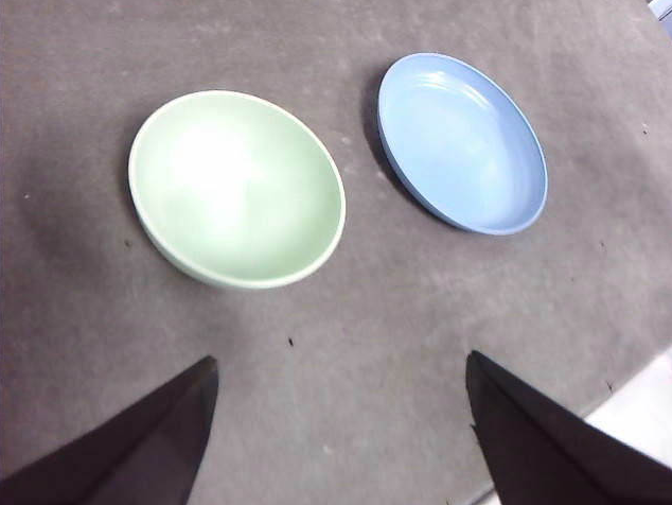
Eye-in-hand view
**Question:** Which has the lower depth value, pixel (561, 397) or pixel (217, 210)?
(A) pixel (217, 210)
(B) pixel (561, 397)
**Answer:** A

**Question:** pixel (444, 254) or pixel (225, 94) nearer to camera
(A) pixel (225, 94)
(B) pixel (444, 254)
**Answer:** A

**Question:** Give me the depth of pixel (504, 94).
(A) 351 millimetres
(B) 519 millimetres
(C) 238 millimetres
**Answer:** B

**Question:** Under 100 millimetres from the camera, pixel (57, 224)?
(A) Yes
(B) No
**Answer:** B

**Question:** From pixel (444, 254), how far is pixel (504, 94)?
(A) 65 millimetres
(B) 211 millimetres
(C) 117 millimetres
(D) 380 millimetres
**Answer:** B

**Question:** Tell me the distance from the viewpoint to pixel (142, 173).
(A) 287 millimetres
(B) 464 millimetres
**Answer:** A

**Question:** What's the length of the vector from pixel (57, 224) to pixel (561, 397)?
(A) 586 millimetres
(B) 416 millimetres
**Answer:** B

